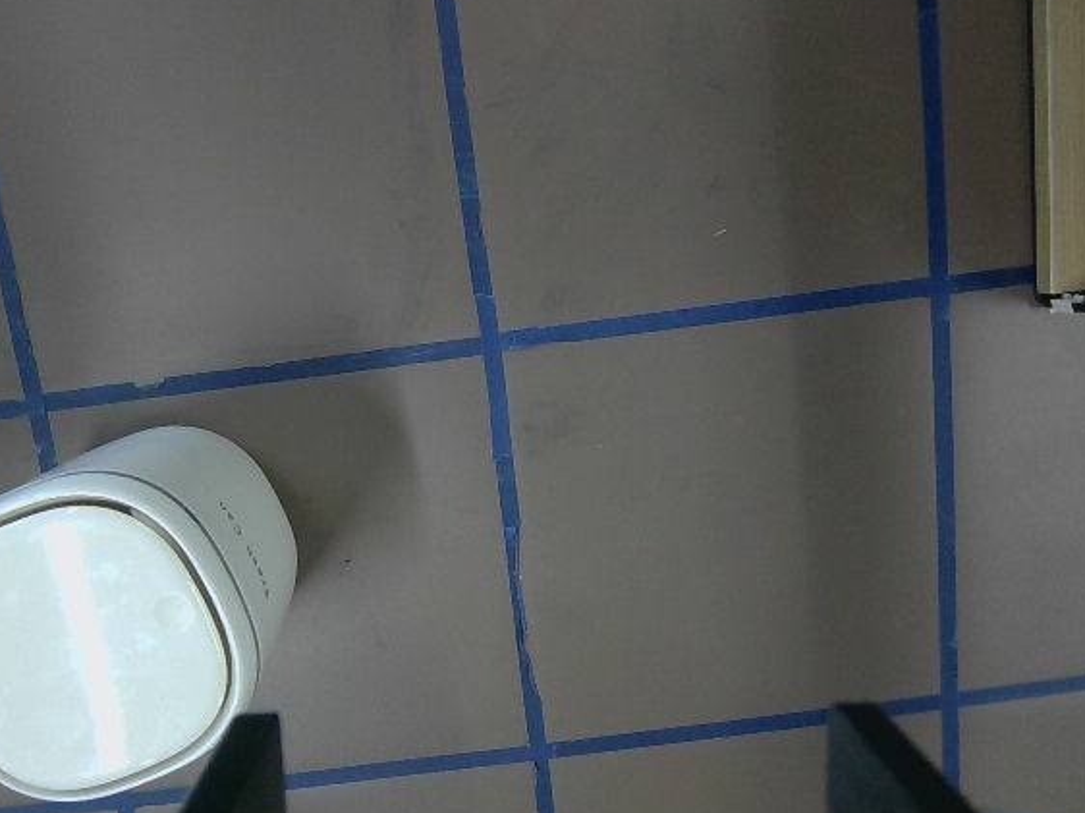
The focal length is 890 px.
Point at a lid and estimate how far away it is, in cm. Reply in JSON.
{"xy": [68, 634], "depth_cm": 35.3}
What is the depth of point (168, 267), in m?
0.46
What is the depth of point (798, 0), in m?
0.43
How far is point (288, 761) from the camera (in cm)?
51.2
